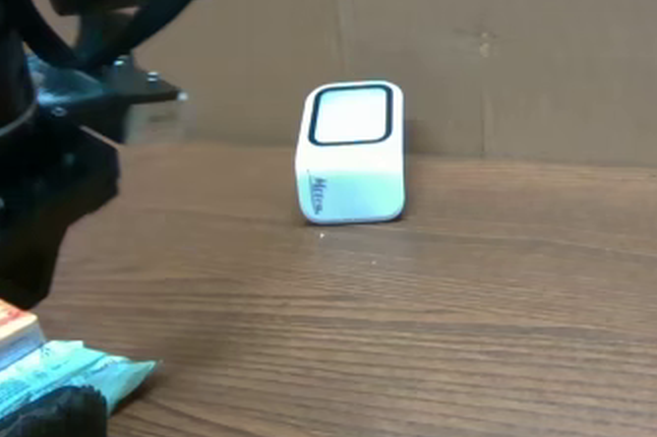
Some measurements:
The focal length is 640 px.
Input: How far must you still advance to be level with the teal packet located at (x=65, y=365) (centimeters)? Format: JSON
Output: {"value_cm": 21.4}
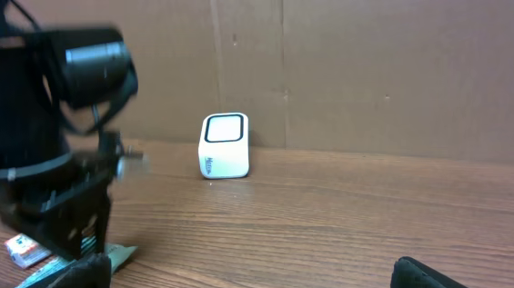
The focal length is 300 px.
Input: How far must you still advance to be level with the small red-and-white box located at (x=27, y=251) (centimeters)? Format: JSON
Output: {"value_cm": 20.7}
